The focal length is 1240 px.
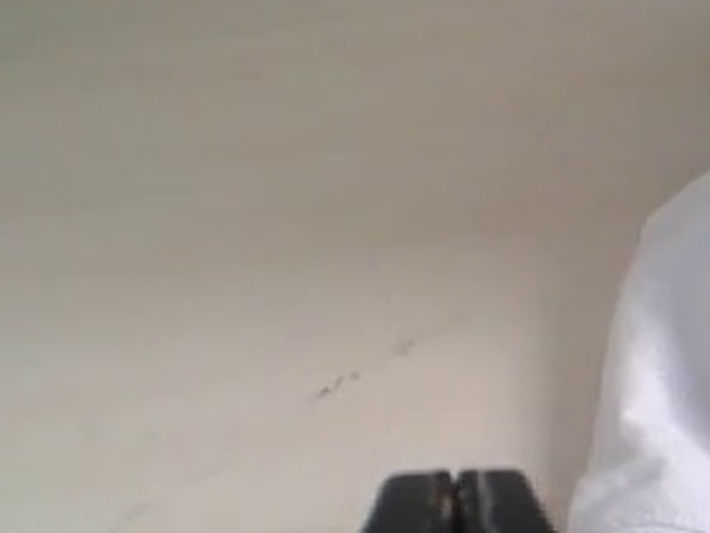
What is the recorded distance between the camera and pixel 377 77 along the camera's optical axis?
53.4 cm

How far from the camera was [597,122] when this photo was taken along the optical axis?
47.9 cm

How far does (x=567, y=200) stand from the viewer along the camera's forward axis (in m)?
0.439

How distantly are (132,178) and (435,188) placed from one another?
4.81 inches

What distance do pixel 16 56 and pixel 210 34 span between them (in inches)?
3.61

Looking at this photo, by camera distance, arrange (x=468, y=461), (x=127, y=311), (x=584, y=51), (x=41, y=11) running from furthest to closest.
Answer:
1. (x=41, y=11)
2. (x=584, y=51)
3. (x=127, y=311)
4. (x=468, y=461)

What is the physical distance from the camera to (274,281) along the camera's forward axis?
42.7 cm

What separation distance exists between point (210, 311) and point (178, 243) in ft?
0.144

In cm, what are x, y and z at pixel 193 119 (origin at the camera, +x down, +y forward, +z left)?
(-6.2, 52.6, 6.8)

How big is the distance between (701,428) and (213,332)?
16.0 cm

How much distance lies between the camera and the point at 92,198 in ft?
1.596

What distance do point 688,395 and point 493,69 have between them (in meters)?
0.212

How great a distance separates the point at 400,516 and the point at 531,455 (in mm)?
247

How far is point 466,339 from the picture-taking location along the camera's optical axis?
1.275ft

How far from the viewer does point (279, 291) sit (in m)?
0.423

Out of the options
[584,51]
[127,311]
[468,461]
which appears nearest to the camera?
[468,461]

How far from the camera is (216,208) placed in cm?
46.9

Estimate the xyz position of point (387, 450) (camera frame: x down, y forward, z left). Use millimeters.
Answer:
(52, 356, -9)

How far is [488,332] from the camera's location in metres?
0.389

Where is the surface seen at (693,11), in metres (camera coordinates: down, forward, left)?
(-0.113, 0.540, -0.150)

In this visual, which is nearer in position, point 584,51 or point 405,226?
point 405,226

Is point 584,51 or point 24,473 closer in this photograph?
point 24,473

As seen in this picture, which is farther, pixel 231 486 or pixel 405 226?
pixel 405 226
